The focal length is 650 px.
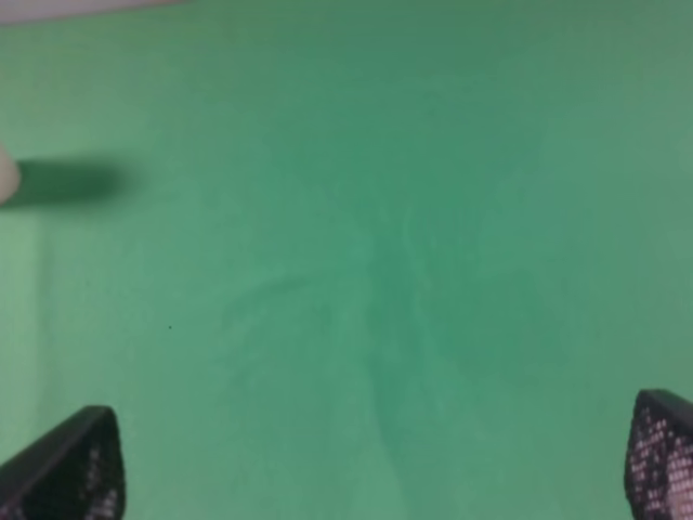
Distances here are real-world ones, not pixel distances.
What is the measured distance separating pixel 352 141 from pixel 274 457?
0.25 m

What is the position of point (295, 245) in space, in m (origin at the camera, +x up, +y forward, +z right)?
(0.013, 0.441, -0.032)

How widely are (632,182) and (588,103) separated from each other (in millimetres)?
87

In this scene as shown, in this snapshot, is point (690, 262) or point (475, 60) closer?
point (690, 262)

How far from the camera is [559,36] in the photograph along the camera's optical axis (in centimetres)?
56.1

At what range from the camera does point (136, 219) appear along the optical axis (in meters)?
0.46

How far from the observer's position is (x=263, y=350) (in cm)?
39.2

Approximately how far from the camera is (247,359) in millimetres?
389

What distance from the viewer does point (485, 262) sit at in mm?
421

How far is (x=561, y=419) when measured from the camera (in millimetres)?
352

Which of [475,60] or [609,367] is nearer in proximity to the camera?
[609,367]

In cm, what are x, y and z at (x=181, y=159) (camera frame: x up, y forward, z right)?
(8.0, 49.9, -12.3)

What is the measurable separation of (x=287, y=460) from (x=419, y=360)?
9.4cm

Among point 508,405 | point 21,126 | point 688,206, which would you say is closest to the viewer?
point 508,405

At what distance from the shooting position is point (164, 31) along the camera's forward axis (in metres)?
0.60

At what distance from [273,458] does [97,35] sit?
17.66 inches

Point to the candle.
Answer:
(5, 174)

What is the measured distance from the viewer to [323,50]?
22.45 inches
